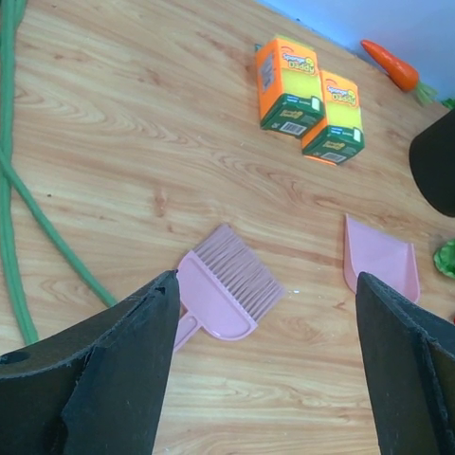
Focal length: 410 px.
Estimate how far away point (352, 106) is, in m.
0.630
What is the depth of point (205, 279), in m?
0.484
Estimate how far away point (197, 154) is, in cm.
53.7
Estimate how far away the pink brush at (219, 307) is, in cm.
48.5
